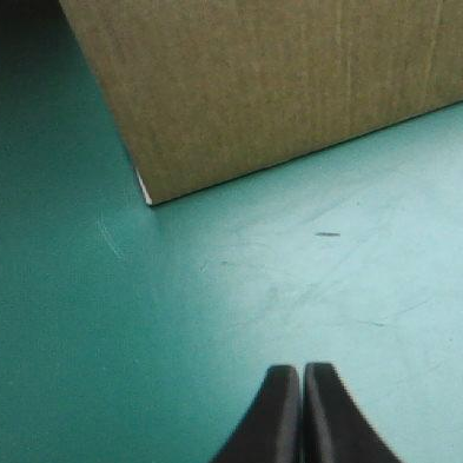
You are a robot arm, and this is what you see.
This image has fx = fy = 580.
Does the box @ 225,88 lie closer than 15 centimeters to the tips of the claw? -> yes
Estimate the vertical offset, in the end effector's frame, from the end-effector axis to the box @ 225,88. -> up: 5.5 centimeters
